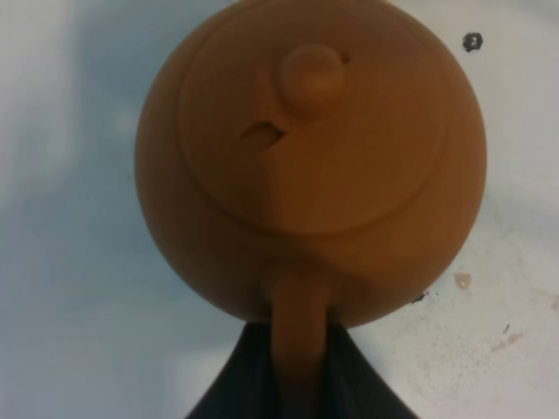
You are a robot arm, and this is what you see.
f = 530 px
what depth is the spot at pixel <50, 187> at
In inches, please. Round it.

It's about 8 in away.

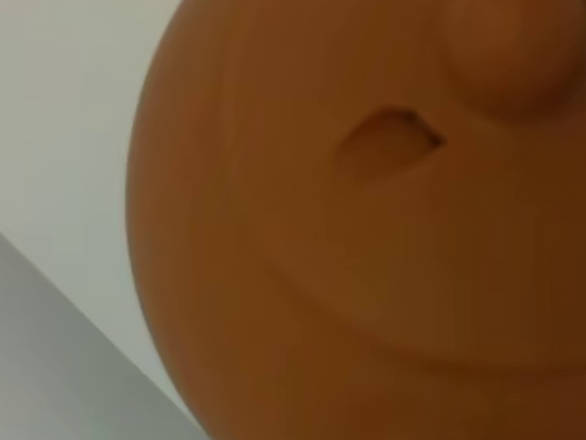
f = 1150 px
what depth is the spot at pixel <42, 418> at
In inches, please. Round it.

It's about 18 in away.

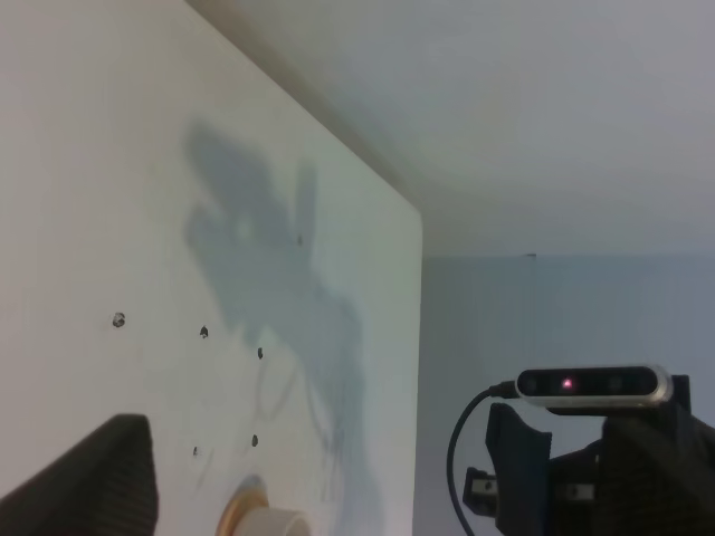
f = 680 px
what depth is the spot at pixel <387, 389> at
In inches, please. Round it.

It's about 28 in away.

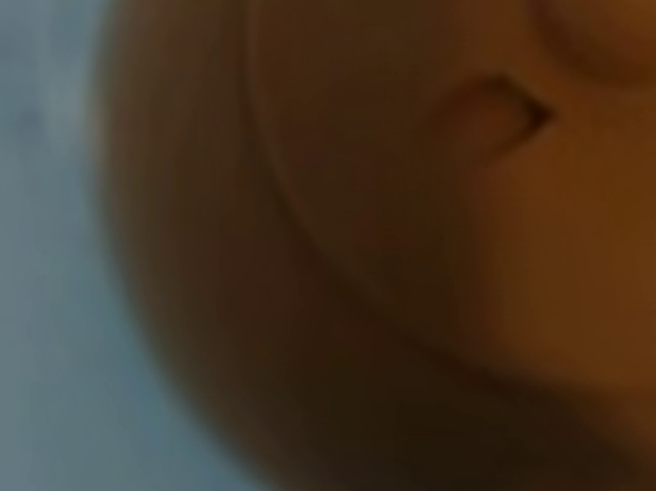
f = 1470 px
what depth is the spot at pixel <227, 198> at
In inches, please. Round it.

It's about 5 in away.

